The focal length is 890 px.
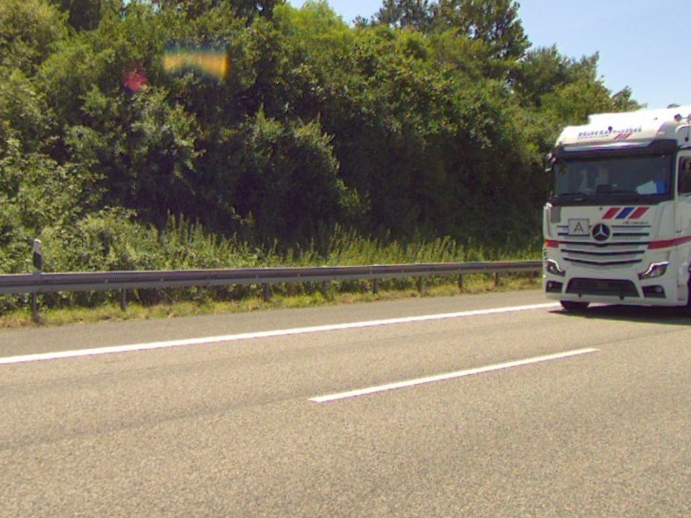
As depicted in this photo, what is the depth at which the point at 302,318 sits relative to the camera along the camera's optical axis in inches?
606

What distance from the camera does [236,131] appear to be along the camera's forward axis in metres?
24.4

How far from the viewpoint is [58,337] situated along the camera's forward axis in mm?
11754

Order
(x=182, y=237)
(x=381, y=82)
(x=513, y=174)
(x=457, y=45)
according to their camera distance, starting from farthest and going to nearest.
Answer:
1. (x=457, y=45)
2. (x=513, y=174)
3. (x=381, y=82)
4. (x=182, y=237)

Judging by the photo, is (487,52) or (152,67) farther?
(487,52)

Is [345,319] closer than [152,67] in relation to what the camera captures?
Yes

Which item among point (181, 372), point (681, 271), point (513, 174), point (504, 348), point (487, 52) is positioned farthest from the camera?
point (487, 52)

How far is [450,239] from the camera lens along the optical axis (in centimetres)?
3133

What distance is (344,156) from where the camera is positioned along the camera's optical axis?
96.5ft

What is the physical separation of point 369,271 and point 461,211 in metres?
12.6

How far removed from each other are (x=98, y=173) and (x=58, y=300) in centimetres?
530

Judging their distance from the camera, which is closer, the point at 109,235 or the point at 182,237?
the point at 109,235

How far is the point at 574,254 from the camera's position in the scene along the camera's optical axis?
19120 millimetres

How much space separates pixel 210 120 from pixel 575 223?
956cm

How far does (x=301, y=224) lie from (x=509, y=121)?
11.8 meters

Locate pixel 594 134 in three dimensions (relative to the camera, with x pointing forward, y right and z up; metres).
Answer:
(19.07, 4.72, 2.37)

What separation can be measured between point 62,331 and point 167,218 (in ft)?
35.2

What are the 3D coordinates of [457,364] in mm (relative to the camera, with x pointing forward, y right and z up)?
(10406, 1173, -1117)

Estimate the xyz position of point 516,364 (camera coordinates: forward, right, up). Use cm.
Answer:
(1074, 184, -113)

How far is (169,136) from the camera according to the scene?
73.1 ft

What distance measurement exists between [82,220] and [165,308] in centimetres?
404

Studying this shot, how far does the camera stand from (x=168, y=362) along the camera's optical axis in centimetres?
984

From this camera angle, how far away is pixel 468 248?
30454 mm
